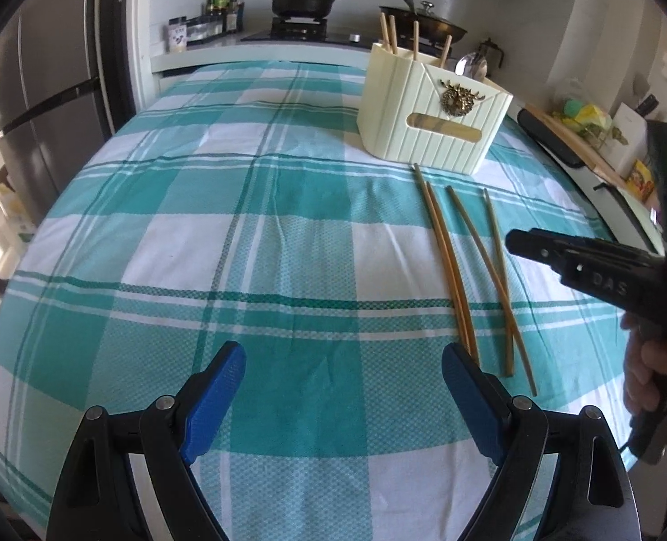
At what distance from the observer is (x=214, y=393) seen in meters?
0.08

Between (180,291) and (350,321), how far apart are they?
116mm

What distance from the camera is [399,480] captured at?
114mm

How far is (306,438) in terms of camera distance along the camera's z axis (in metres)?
0.13

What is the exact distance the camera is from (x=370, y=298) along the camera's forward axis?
0.609 feet

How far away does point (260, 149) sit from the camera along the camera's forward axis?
28.2 cm

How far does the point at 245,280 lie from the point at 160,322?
65 mm

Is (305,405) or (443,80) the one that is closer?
(305,405)

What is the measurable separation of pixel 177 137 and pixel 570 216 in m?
0.59

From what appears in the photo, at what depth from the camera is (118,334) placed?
0.461ft

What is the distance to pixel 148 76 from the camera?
19.63 inches

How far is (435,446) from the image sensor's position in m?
0.13

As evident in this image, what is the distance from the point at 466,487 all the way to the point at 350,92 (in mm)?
568

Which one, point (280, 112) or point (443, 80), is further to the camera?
point (280, 112)

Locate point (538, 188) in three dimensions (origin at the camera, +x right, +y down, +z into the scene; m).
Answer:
(0.326, -0.131, 0.342)

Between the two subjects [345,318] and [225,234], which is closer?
[345,318]

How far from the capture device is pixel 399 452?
12.5 centimetres

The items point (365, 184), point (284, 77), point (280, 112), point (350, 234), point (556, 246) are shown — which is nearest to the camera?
point (556, 246)

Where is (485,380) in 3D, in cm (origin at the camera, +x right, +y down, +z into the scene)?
(5.2, 3.8, 8.0)

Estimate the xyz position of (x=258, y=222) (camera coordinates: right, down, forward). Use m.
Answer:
(-0.060, -0.038, 0.215)

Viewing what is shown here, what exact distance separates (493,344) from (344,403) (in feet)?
0.38

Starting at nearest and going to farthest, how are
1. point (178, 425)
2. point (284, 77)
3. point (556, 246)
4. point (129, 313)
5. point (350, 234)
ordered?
1. point (178, 425)
2. point (556, 246)
3. point (129, 313)
4. point (350, 234)
5. point (284, 77)

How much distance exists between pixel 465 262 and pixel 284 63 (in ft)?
2.14
